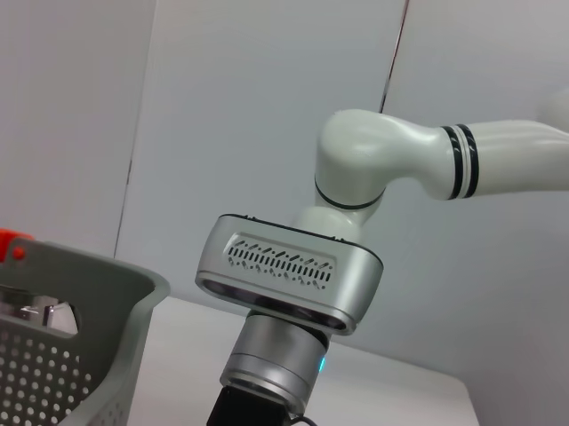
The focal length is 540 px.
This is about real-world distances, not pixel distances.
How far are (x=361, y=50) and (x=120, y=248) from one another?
513mm

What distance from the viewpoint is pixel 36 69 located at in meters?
0.768

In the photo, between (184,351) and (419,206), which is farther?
(419,206)

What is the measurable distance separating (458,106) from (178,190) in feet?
1.510

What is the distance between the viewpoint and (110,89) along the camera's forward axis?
2.741 ft

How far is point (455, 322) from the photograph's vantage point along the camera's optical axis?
2.767 feet

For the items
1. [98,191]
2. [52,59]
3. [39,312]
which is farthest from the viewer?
[98,191]

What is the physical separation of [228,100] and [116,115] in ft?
0.584

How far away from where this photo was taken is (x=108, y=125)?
85.5cm

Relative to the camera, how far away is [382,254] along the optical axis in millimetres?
853

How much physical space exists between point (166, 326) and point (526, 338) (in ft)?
1.767

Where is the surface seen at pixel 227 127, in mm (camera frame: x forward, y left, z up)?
(877, 83, 145)

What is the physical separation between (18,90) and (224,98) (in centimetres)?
29.8

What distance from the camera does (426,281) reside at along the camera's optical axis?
33.28 inches

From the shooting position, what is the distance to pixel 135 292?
0.372 m

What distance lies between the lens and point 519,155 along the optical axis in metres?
0.424

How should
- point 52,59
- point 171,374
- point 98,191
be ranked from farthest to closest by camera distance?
point 98,191 > point 52,59 > point 171,374

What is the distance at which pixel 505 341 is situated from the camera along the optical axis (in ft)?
2.729

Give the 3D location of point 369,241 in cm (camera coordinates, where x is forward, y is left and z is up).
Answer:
(85.5, -14.4, -4.0)

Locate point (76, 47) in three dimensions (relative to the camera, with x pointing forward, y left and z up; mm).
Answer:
(763, 282, 237)

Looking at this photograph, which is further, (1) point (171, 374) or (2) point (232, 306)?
(2) point (232, 306)

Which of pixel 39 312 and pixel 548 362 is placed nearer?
pixel 39 312

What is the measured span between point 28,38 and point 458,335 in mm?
755
